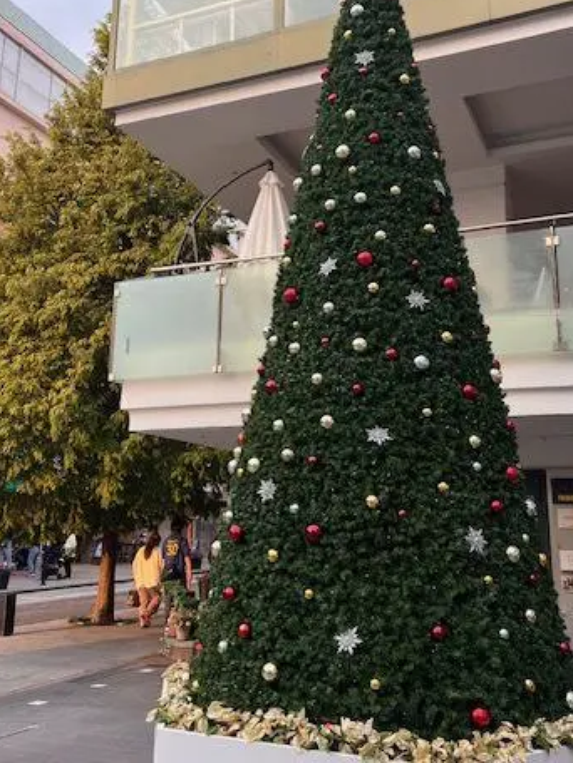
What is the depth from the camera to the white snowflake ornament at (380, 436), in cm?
375.4
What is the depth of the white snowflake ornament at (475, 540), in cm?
361.9
